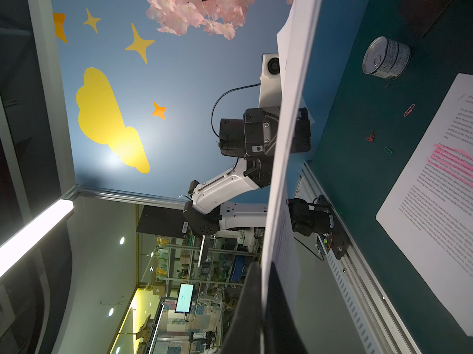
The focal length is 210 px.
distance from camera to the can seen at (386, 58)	44 centimeters
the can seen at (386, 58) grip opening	9 centimeters
